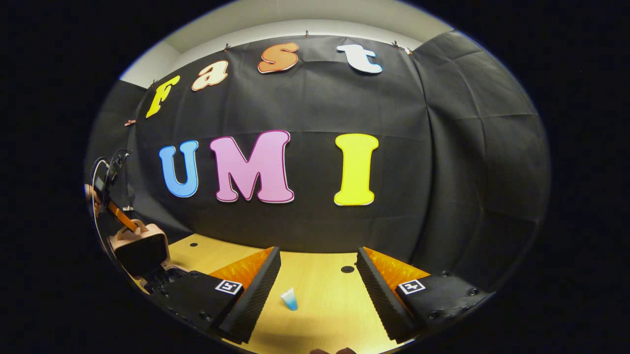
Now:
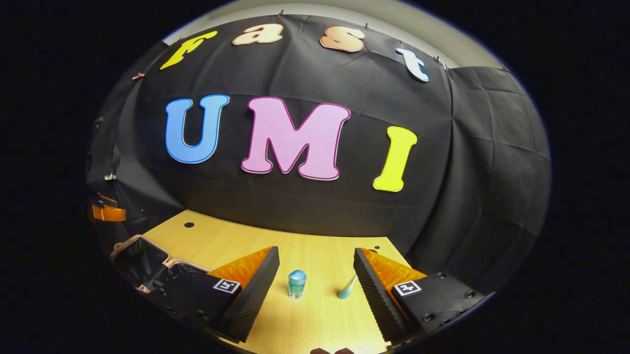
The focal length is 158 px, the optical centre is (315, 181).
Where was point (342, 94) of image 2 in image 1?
[281, 117]
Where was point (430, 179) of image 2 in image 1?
[411, 182]
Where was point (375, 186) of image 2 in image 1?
[337, 202]
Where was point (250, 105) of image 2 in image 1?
[211, 147]
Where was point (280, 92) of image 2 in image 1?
[230, 130]
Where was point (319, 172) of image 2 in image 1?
[276, 196]
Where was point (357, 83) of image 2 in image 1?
[295, 101]
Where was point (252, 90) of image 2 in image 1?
[212, 133]
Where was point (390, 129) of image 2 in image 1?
[338, 138]
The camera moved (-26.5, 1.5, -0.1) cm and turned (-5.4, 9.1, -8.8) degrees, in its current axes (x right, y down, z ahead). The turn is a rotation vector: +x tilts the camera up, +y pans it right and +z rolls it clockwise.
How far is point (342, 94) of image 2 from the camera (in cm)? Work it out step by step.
Same point in image 1: (281, 117)
Lens distortion: too large to triangulate
Depth by eye ≈ 50.2 cm
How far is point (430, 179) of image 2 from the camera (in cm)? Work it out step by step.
Same point in image 1: (411, 182)
Lens distortion: too large to triangulate
Depth by eye ≈ 63.3 cm
